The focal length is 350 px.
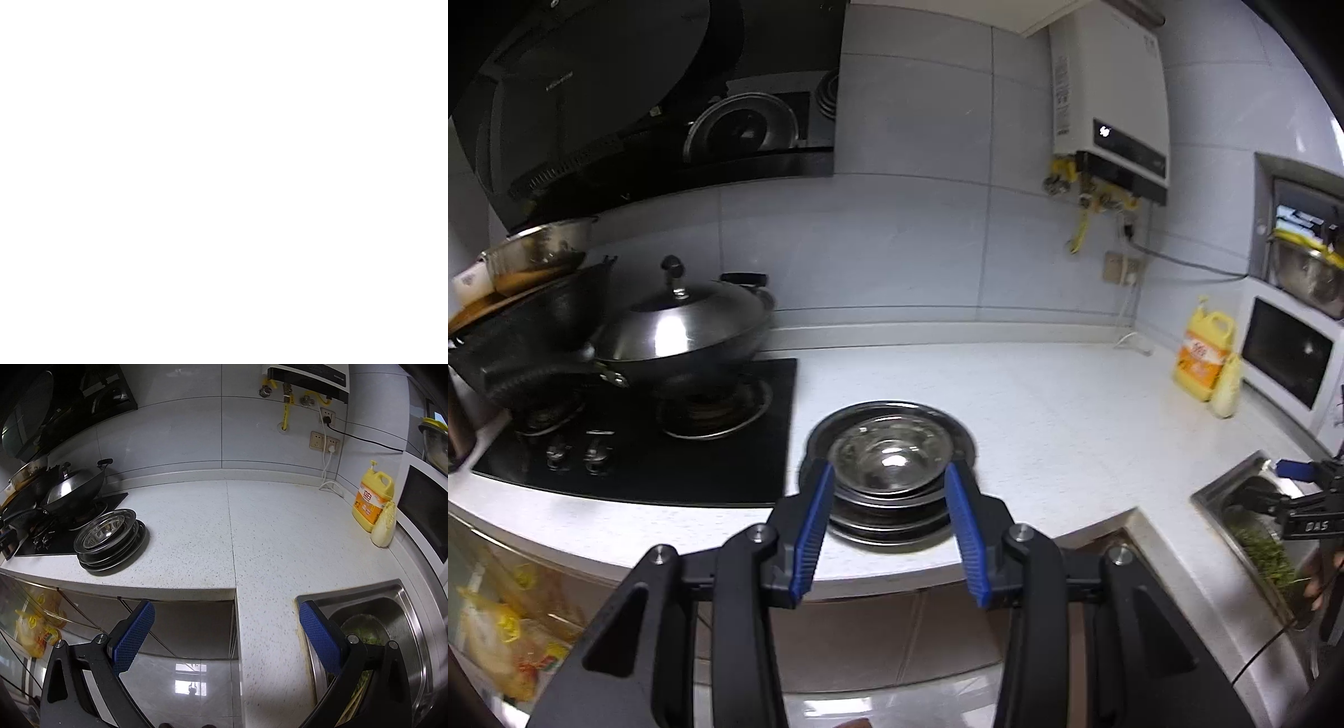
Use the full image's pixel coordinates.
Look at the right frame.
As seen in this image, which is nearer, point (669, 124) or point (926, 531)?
point (926, 531)

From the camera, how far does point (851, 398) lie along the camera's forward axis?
0.580 meters

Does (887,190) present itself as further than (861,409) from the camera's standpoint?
Yes

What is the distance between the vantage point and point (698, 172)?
1.718ft

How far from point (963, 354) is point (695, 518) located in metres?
0.631

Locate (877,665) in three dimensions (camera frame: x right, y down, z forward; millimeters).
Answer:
(-28, 566, 503)

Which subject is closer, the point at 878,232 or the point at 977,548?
the point at 977,548

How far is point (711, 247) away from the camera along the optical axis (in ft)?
2.074

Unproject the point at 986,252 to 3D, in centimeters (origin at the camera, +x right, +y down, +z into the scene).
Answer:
(22.3, -29.8, 75.4)

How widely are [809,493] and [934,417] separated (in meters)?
0.330

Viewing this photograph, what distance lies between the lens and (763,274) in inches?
26.98

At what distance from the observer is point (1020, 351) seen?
0.806m

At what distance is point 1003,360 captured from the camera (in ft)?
2.455

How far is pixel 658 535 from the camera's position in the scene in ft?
0.959

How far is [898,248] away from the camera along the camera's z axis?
0.718 m

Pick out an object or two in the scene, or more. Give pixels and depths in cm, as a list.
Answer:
- lidded wok [689,331]: 38.1 cm
- shiny steel bowl [891,458]: 38.8 cm
- hob [638,448]: 40.8 cm

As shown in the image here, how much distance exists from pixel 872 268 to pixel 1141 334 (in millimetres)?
876

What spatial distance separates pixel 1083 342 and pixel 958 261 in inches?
18.35
